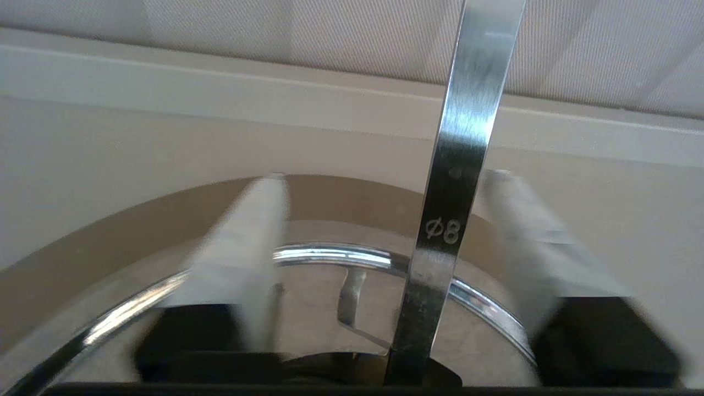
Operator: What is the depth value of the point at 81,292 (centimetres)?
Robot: 13.0 centimeters.
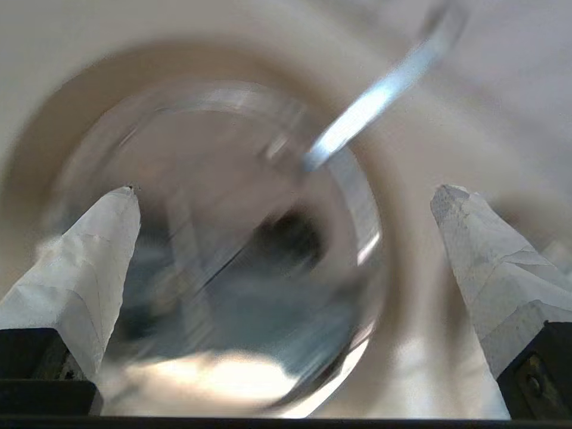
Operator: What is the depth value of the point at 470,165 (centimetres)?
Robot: 43.4 centimeters.
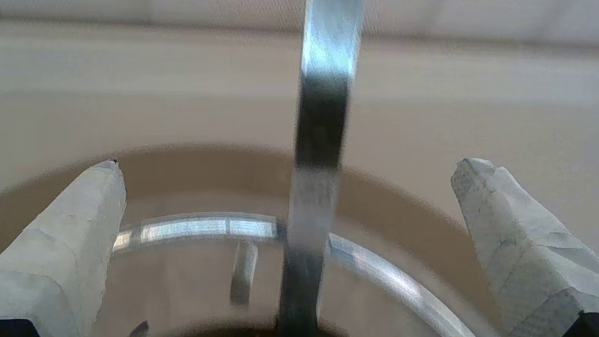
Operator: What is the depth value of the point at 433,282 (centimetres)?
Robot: 19.1 centimeters.
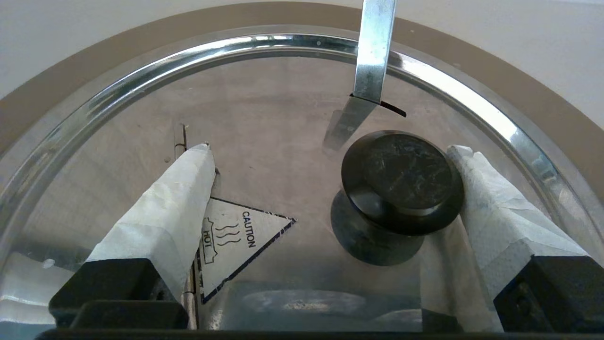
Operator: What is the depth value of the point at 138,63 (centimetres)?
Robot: 15.0 centimeters.
